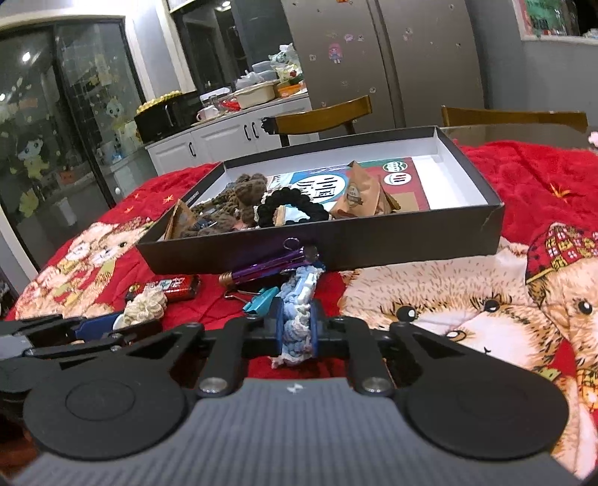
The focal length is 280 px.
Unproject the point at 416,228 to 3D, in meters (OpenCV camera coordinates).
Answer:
(0.079, -0.006, 0.171)

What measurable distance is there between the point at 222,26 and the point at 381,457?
258.4 cm

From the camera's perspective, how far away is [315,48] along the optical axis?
3.702ft

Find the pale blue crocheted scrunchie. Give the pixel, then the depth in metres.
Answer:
(299,310), 0.129 metres

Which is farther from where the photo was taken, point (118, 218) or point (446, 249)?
point (118, 218)

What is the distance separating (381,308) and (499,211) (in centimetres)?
10.4

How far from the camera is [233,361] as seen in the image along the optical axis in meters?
0.07

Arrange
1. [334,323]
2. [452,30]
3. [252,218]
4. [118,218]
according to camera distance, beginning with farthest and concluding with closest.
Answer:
[452,30]
[118,218]
[252,218]
[334,323]

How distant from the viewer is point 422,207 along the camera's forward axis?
0.23 meters

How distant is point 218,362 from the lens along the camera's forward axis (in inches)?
2.60

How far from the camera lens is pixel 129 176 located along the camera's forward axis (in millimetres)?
1953

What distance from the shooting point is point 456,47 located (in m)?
0.98

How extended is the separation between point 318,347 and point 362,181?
152 mm

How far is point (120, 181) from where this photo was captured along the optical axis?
1.86 metres

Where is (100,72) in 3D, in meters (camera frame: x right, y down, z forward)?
(-1.575, -1.332, 1.534)

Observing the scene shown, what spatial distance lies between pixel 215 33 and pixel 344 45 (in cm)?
141.4

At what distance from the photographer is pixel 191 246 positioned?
23.1 centimetres

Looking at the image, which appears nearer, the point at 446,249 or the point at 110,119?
the point at 446,249
